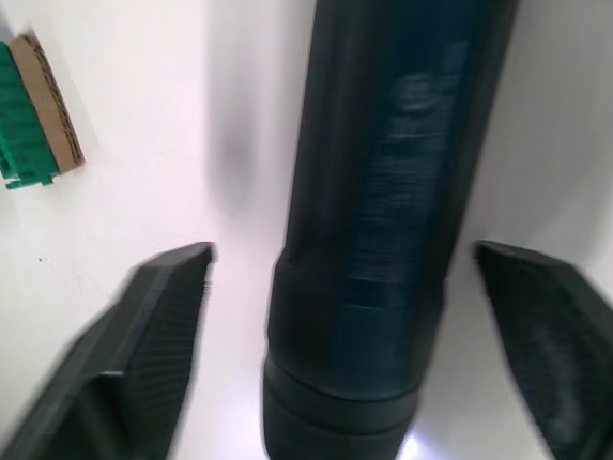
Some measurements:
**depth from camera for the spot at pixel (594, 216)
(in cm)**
9.3cm

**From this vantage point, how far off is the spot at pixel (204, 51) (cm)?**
12.6cm

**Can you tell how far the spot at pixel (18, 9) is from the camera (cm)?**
15.7cm

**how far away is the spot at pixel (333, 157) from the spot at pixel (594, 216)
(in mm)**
63mm

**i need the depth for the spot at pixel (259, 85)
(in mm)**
122mm

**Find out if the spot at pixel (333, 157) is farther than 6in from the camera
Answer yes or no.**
no

